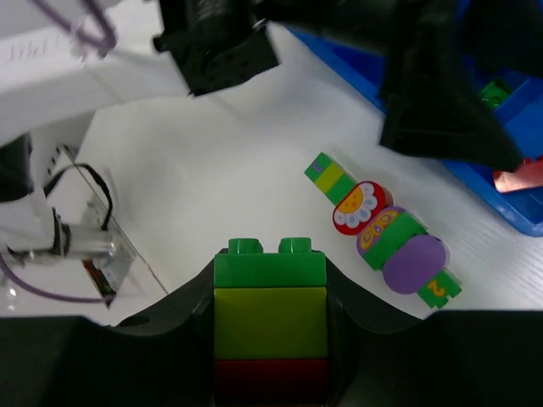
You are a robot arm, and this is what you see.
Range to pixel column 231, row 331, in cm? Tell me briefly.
Seen from the camera, pixel column 231, row 331 lies at a depth of 9.1cm.
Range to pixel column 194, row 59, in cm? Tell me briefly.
In camera coordinates, pixel column 194, row 59 has a depth of 23.7cm.
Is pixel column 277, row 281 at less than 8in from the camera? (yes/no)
yes
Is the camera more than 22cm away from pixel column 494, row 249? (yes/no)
yes
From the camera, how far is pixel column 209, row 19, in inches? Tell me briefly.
In camera coordinates, pixel column 209, row 19 has a depth of 8.9in.
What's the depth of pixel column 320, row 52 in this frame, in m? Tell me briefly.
From the lens, pixel column 320, row 52 is about 0.325m away.
